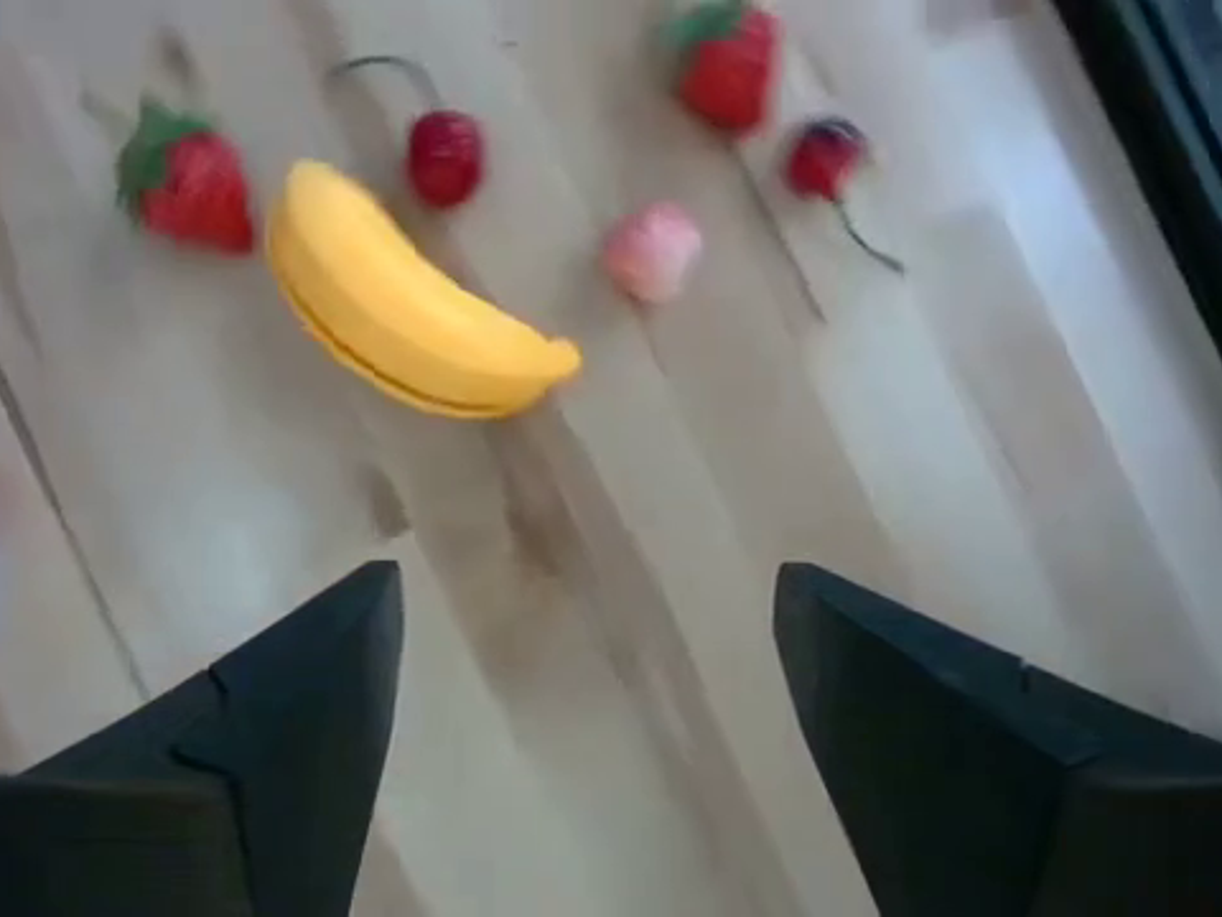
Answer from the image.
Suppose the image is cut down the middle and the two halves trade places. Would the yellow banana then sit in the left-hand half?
No.

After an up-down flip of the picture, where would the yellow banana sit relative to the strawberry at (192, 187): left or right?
Right.

